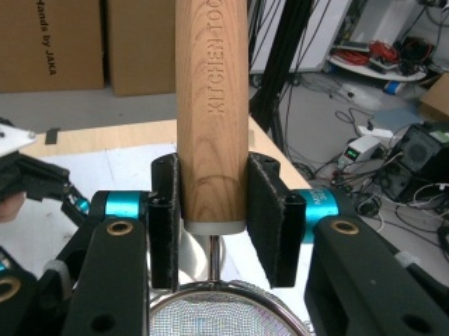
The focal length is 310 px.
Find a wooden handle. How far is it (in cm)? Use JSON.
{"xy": [212, 81], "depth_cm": 9.7}
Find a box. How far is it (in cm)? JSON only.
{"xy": [41, 35], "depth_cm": 162.6}
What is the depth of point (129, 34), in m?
1.663
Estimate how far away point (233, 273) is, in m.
0.404
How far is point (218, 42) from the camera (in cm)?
9.7
